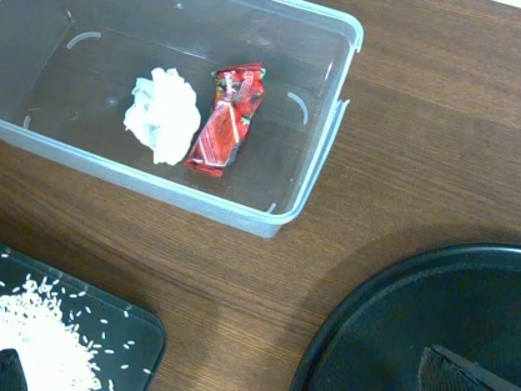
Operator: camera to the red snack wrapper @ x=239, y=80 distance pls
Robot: approximately 15.5 in
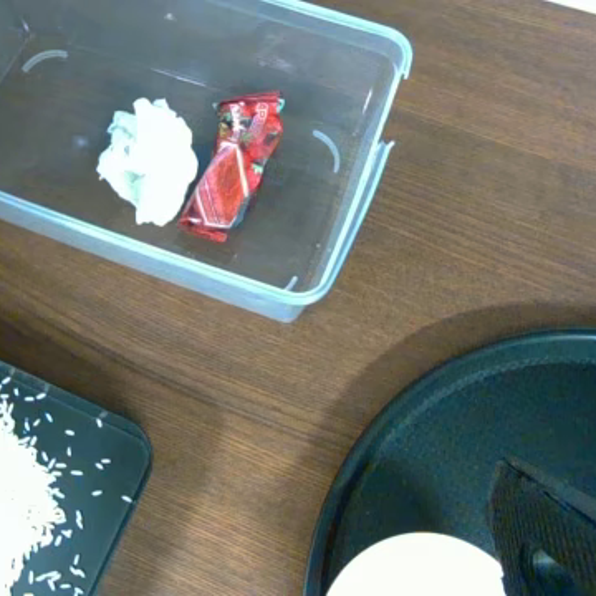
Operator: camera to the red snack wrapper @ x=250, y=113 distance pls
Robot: approximately 15.6 in
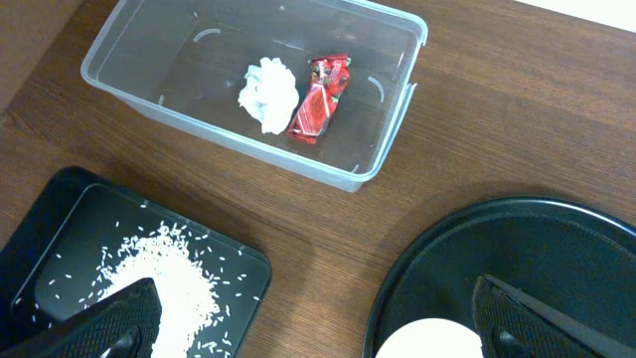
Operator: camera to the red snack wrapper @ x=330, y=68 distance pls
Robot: approximately 15.6 in
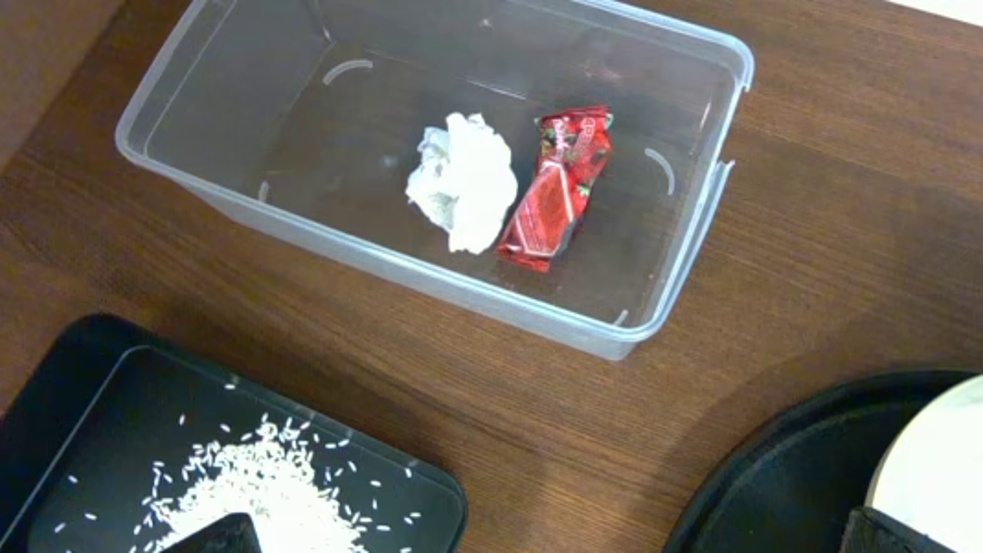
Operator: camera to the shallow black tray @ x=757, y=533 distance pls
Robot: approximately 13.6 in
